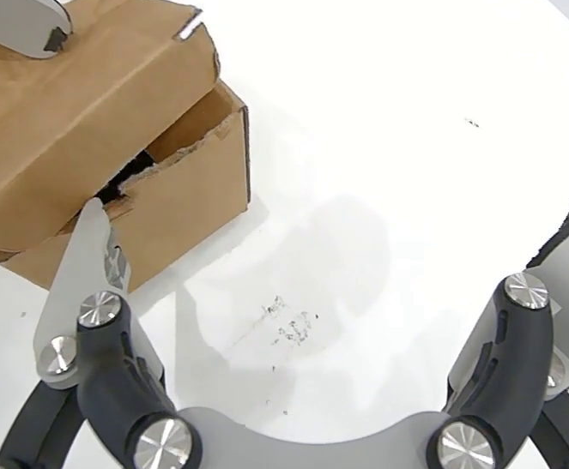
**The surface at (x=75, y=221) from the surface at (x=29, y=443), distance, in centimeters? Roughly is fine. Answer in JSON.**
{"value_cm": 6}

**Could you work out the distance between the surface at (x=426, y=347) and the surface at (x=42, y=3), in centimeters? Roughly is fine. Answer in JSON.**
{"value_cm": 21}

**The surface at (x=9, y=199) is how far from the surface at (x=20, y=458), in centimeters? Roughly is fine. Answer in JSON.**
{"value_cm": 6}

